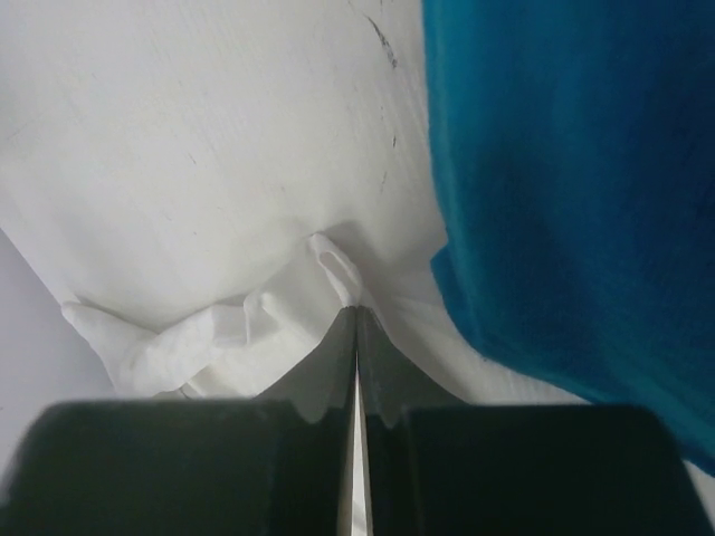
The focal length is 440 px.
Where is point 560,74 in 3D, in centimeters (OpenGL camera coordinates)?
(3.7, 3.7, -7.9)

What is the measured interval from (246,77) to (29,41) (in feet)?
0.62

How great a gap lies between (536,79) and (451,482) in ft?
0.25

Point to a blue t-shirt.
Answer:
[570,168]

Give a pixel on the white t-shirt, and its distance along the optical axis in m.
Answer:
(212, 335), 0.289 m

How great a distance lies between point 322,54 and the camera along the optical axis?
0.388 ft

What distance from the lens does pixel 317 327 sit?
20.6 centimetres

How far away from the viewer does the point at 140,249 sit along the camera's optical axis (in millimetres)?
308

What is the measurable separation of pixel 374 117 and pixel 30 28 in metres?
0.23

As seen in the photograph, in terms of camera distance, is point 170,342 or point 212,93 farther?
point 170,342

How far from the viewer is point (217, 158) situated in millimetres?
180

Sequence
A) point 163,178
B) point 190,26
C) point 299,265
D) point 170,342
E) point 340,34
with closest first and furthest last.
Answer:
point 340,34 → point 190,26 → point 299,265 → point 163,178 → point 170,342

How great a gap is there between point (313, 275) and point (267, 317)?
60mm

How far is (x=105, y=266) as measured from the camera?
1.321 ft

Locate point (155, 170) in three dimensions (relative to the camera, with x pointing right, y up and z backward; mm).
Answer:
(-105, 54, -223)

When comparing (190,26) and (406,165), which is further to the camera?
(190,26)

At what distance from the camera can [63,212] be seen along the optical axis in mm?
398

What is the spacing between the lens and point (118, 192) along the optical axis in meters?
0.28

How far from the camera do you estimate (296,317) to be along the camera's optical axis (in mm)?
211
